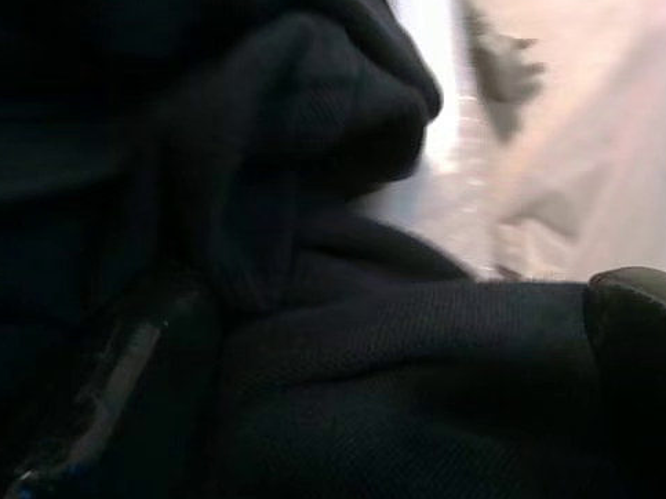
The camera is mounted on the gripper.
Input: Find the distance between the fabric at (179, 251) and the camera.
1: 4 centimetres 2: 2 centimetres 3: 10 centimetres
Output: 3
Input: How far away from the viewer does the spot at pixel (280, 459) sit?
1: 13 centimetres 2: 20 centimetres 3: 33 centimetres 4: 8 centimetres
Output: 4
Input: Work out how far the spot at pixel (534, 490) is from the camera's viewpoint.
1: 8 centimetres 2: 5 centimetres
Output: 1
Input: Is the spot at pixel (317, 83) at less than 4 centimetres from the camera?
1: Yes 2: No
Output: 2
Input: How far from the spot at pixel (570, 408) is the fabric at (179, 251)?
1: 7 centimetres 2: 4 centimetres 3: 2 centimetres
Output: 1
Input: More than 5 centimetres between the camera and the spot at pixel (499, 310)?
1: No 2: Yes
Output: 2
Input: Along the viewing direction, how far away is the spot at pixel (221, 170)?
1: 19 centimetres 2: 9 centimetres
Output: 2
